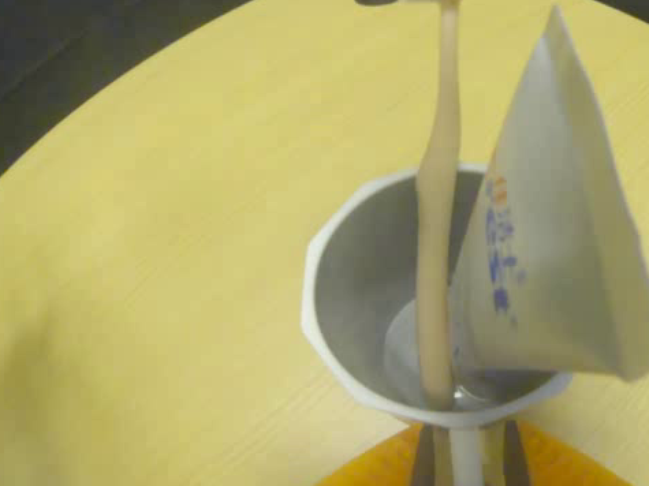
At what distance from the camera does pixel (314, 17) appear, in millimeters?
394mm.
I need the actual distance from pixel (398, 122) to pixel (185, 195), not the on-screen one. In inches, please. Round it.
6in.
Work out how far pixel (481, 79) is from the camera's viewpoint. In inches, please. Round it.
11in.
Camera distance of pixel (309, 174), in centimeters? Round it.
28cm.
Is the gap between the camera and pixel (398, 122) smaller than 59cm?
Yes.
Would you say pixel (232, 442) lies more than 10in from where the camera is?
No.
